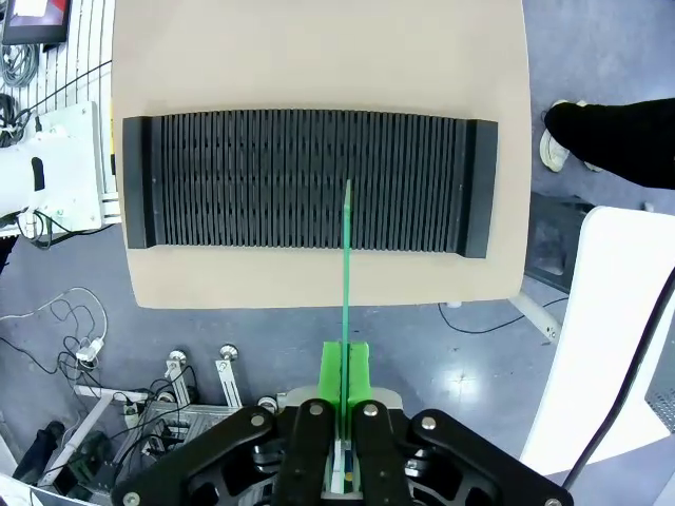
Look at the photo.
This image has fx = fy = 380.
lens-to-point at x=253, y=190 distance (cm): 47.1
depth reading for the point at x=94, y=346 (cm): 153.3
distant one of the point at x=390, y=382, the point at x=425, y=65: point at x=390, y=382
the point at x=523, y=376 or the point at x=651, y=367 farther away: point at x=523, y=376
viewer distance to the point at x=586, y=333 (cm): 57.2
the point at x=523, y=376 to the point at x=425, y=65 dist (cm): 168.2
